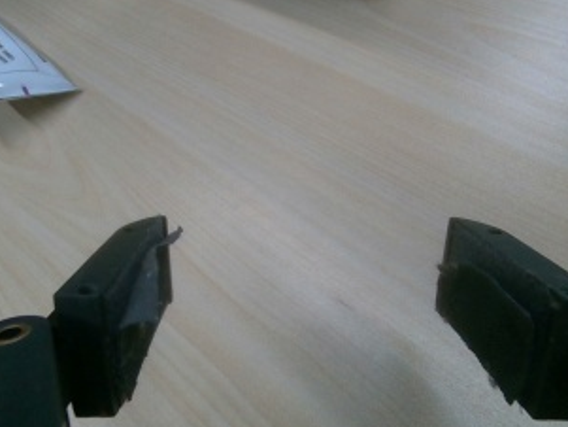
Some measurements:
Does the spot at (331, 331) lie farther from the camera than the spot at (259, 16)? (yes/no) Answer: No
Could you figure out which of the spot at (372, 40) and the spot at (316, 216) is farther away? Use a full sentence. Answer: Checking the spot at (372, 40) against the spot at (316, 216), the farther from the camera turns out to be the spot at (372, 40).
What distance is the spot at (38, 216) from the camera at? A rough figure will do. Use a full sentence. Answer: The scene depth at the spot at (38, 216) is 0.17 metres.
